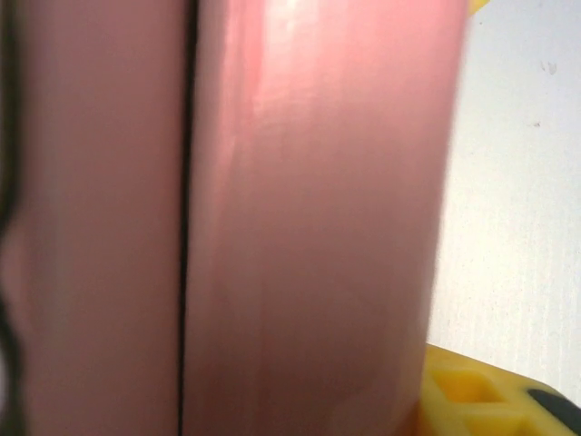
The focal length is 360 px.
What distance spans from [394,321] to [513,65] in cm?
26.4

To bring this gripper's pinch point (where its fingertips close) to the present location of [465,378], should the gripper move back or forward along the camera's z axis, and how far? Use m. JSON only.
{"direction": "back", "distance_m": 0.025}

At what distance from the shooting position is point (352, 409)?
5.6 centimetres

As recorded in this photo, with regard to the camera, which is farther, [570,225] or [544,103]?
[544,103]

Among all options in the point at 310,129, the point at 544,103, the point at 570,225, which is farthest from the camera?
the point at 544,103

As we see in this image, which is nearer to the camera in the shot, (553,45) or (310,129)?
(310,129)

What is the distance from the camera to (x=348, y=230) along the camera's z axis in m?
0.05

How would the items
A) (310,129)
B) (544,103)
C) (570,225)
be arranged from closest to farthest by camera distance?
1. (310,129)
2. (570,225)
3. (544,103)

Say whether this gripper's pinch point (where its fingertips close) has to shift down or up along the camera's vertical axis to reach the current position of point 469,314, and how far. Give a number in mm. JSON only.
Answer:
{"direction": "down", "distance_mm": 21}

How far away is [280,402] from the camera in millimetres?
55

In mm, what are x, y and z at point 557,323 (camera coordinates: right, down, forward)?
(141, 55, 184)

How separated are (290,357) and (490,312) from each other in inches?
7.41

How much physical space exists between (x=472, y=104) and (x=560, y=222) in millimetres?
99

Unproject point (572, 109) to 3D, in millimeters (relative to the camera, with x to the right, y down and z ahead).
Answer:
(175, -66, 216)

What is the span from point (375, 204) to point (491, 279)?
19.1 cm

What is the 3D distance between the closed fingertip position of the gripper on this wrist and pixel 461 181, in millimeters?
193

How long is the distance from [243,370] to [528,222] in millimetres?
215

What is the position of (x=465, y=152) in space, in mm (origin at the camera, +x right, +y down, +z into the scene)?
(122, -45, 242)

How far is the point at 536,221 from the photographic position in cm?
20.7

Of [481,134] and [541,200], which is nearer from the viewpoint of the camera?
[541,200]

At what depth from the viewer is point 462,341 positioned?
0.20 meters

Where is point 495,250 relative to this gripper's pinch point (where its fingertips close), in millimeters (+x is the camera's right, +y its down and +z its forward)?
(123, -15, 119)

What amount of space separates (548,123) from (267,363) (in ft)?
0.82

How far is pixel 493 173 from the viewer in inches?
9.01

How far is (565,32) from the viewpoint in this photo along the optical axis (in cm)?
23.1

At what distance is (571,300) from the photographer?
0.18 m

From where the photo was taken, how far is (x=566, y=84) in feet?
0.73
